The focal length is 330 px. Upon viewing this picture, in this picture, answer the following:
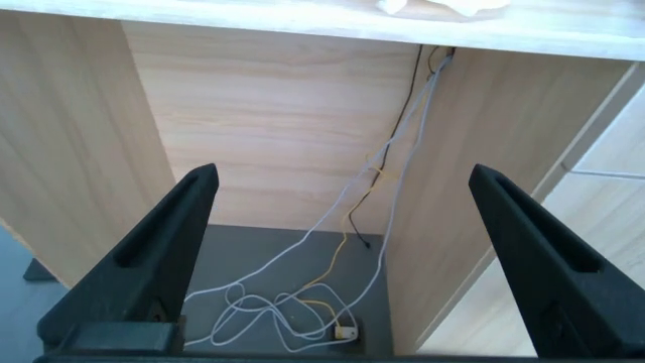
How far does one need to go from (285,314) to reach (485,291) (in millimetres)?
679

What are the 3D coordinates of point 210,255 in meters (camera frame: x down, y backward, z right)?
(0.234, -1.226, -0.405)

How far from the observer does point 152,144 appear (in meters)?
0.972

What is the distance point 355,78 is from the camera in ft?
2.830

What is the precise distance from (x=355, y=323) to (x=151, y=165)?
2.561ft

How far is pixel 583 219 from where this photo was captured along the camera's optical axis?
434 millimetres

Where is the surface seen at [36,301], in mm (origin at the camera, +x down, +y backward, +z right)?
(358, -1112, -924)

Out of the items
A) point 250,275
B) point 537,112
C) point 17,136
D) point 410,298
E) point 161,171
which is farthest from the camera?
point 250,275

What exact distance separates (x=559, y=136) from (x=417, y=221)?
520 millimetres

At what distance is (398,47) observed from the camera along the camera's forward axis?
80.7 cm

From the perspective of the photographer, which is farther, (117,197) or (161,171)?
(161,171)

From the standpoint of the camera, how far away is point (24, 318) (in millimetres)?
1082

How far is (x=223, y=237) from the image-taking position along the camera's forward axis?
1.272 m

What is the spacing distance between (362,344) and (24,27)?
1.087 m

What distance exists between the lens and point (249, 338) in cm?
106.0

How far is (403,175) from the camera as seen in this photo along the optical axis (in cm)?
107.6

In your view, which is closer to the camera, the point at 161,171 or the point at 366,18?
the point at 366,18

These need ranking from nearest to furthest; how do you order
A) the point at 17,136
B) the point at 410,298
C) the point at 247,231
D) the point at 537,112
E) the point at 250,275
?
1. the point at 537,112
2. the point at 17,136
3. the point at 410,298
4. the point at 250,275
5. the point at 247,231

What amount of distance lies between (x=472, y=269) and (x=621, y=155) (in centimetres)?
31.4

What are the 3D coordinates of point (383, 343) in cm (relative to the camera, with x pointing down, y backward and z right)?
(47.7, -107.0, 18.8)

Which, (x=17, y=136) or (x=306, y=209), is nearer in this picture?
(x=17, y=136)

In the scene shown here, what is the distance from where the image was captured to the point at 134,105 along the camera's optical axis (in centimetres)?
87.1

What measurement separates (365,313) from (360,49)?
0.802 meters
